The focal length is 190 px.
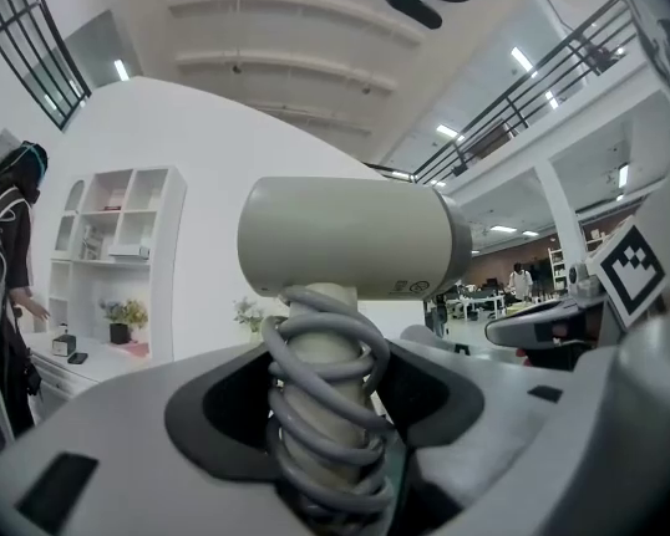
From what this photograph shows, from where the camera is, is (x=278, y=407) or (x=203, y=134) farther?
(x=203, y=134)

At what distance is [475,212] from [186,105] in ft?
16.832

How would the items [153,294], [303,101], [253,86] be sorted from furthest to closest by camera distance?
1. [303,101]
2. [253,86]
3. [153,294]

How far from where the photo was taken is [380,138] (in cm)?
503.0

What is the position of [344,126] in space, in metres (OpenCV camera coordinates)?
(0.320, -4.278, 4.778)

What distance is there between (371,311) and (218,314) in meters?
1.024

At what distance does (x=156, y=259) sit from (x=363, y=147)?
21.506 feet

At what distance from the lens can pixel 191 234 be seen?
104.6 cm

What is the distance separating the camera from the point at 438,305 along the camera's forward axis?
145.74 inches

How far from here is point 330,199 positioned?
9.4 cm

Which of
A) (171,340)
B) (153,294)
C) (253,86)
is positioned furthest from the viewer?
(253,86)

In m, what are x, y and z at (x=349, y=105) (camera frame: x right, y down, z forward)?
(0.444, -4.501, 4.122)

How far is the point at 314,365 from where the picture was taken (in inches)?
3.22

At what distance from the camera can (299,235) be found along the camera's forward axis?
9.2 centimetres

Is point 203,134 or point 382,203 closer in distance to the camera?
point 382,203

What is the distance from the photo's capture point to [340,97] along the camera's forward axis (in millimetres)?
3902

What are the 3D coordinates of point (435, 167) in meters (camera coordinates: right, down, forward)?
(2.362, -2.302, 3.738)

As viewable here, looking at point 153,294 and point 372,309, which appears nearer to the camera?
point 153,294

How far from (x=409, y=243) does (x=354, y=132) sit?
6535mm

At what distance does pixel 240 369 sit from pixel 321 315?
4.3 cm

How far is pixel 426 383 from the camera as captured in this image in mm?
69

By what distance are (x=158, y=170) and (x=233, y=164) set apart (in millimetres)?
540

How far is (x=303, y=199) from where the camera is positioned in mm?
93
